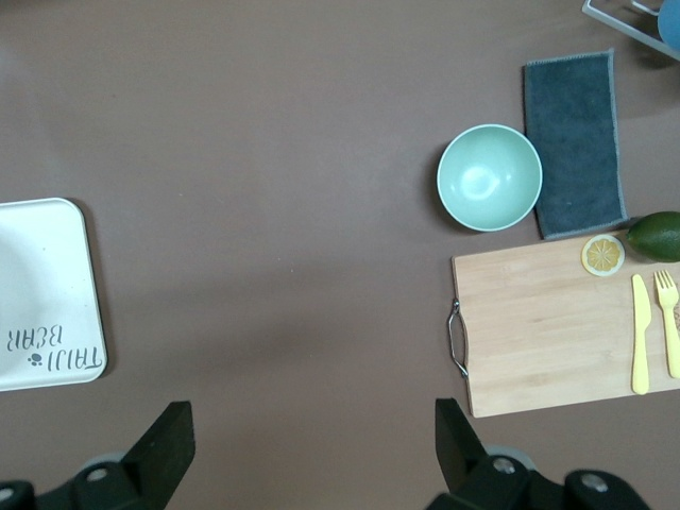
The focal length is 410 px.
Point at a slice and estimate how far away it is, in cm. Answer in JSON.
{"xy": [602, 254], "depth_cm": 56.6}
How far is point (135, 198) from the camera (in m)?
0.574
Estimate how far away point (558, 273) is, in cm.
57.1
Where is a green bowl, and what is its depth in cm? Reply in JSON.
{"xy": [490, 174], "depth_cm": 56.0}
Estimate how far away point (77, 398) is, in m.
0.602
